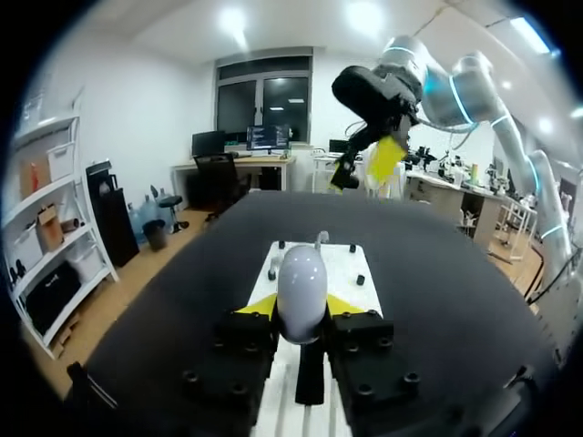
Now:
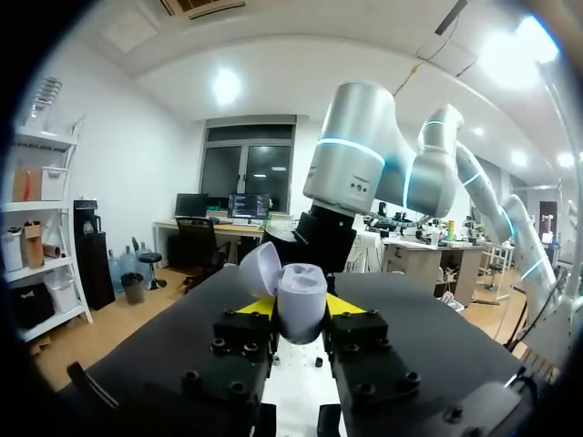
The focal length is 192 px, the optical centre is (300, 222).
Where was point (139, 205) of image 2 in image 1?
[154, 152]
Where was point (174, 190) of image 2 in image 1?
[188, 132]
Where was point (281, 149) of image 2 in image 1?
[299, 80]
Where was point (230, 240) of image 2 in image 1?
[251, 172]
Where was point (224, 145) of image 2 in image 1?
[237, 81]
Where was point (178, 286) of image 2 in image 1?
[200, 224]
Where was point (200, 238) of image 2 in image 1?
[221, 172]
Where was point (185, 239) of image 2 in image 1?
[205, 176]
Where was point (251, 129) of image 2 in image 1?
[265, 63]
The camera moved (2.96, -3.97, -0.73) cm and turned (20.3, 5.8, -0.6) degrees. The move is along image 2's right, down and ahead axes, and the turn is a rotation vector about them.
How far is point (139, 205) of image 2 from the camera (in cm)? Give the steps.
Match in image 1: (154, 152)
Lens distortion: too large to triangulate
Estimated depth ≈ 181.8 cm
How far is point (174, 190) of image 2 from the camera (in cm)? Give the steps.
Match in image 1: (188, 132)
Lens distortion: too large to triangulate
Estimated depth ≈ 251.6 cm
